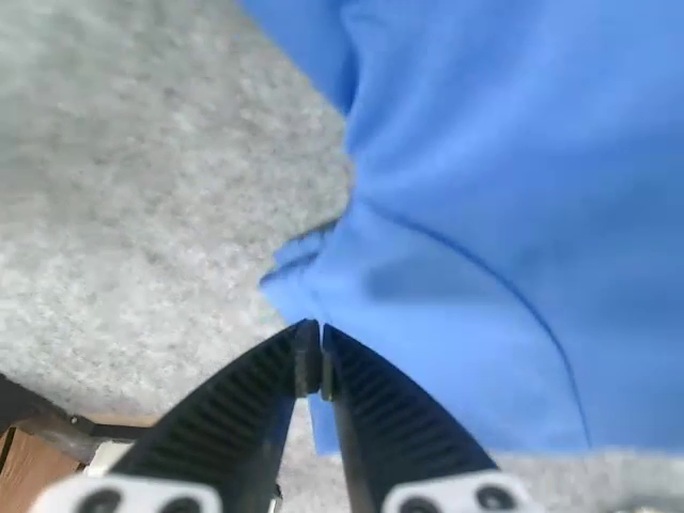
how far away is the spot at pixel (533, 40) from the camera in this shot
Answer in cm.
9.9 cm
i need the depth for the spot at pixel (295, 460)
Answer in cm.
24.1 cm
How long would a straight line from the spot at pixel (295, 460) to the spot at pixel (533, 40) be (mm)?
214 mm
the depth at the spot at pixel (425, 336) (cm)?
16.7 cm
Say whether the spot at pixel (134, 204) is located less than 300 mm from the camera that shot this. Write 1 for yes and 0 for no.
1
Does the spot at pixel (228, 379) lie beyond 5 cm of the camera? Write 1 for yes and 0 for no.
1
